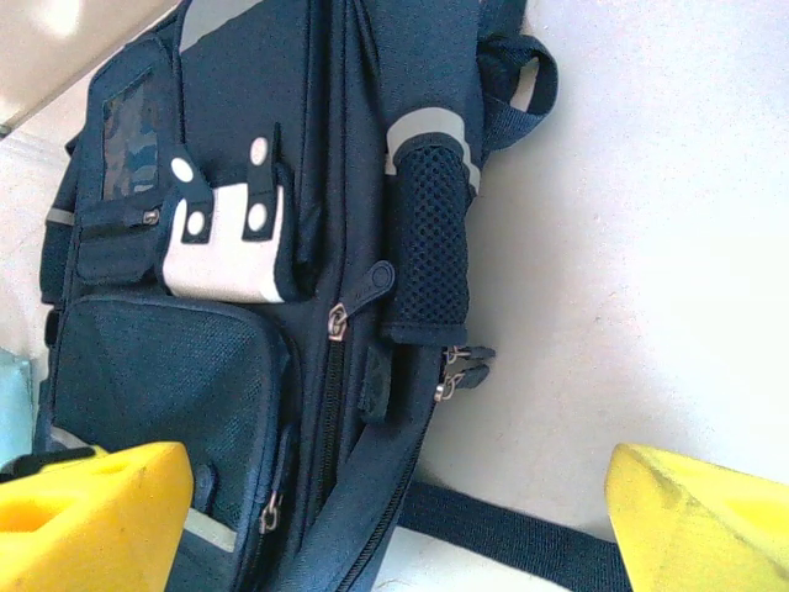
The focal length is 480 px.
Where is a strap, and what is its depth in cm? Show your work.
Pixel: (580, 561)
Endpoints: (510, 565), (527, 516)
Apparent size = √((527 − 510)² + (565 − 516)²) = 52 px
Physical size ≈ 2.4 cm
Depth = focal length × physical size ÷ apparent size = 480 × 2.4 ÷ 52 = 22.2 cm
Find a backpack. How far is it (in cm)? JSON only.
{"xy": [255, 258], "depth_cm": 24.5}
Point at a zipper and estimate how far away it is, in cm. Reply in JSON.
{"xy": [376, 283], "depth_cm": 20.1}
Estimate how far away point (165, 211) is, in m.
0.303
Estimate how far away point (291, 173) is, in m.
0.234
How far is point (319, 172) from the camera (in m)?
0.229
